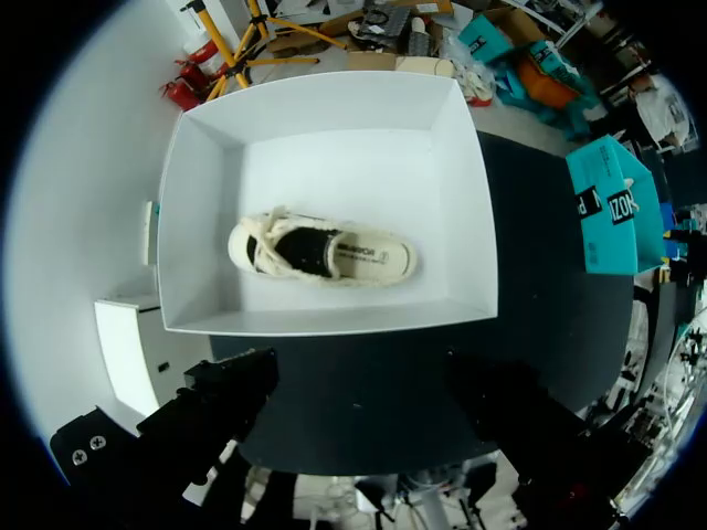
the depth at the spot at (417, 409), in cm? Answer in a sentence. The spot at (417, 409) has a depth from the camera of 35 centimeters.
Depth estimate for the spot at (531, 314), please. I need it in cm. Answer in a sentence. The distance between the lens and the spot at (531, 314) is 35 centimeters.
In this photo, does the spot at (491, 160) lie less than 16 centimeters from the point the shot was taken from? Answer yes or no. No
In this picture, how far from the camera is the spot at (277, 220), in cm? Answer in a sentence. The spot at (277, 220) is at a depth of 26 centimeters.
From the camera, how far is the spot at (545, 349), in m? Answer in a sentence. The spot at (545, 349) sits 0.36 meters from the camera.
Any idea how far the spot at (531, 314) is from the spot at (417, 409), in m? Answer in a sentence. The spot at (417, 409) lies at a distance from the spot at (531, 314) of about 0.28 meters.
